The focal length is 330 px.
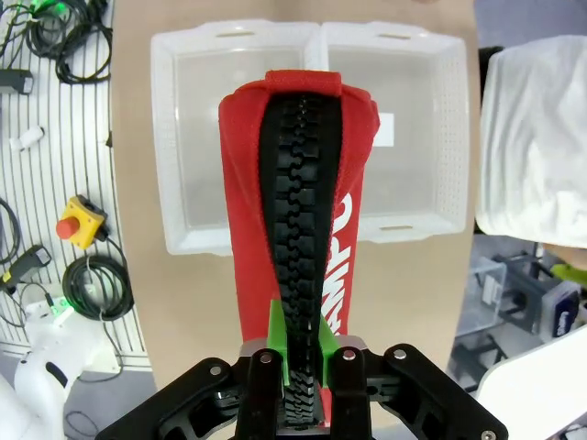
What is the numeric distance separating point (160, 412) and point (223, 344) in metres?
0.497

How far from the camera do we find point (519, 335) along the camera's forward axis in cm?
176.9

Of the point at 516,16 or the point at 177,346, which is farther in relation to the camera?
the point at 516,16

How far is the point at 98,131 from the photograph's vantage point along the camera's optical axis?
0.550 m

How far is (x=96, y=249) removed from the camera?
0.601 meters

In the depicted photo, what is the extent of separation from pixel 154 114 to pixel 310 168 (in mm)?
341

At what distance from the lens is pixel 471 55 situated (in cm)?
45.9

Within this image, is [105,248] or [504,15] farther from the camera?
[504,15]

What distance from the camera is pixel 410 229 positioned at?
0.456 meters

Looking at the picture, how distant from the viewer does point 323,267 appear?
0.346ft

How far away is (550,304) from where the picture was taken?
1.163 m

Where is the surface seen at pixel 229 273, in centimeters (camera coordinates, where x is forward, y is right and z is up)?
(51.1, -10.0, -7.8)

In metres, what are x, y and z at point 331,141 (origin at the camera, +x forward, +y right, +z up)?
(0.102, 0.012, 0.026)

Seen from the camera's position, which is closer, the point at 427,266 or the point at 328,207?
the point at 328,207

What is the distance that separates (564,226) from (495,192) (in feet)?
0.527

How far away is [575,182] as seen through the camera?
0.372 m

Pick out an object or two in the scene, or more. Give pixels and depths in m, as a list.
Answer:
- pouch [299,220]: 0.101 m

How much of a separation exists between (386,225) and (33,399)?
652 mm
